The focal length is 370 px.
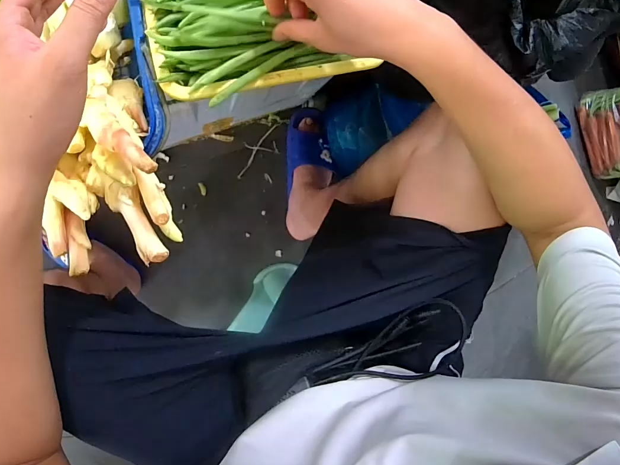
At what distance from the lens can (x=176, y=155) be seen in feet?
2.44

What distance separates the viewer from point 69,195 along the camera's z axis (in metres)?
0.24

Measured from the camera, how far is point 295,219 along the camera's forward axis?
0.75 metres

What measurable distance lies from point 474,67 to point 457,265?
226 millimetres

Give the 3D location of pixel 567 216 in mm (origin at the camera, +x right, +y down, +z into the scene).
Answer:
(252, -7, 289)

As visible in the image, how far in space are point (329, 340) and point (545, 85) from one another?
1190 mm

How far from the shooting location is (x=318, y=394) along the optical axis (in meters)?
0.37

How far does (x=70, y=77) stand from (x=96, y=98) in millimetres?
150

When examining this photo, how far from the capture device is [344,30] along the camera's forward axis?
0.25 meters

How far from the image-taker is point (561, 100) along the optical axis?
3.509ft

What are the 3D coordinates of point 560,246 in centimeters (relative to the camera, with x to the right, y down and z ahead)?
(23.7, 2.1, 28.4)

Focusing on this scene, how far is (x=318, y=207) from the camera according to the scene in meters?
0.69

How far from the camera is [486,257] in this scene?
15.79 inches

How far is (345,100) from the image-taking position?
2.419ft

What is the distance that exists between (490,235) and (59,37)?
1.405 ft

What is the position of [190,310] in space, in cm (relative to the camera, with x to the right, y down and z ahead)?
(-27.5, 18.8, 80.5)
